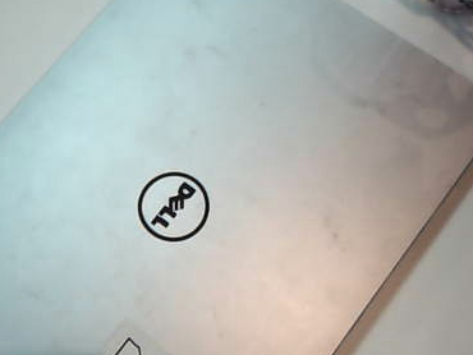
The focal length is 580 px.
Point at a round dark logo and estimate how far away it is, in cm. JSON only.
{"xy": [173, 203], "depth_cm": 32.4}
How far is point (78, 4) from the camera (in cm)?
38.6
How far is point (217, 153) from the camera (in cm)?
33.0
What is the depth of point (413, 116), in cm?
32.8
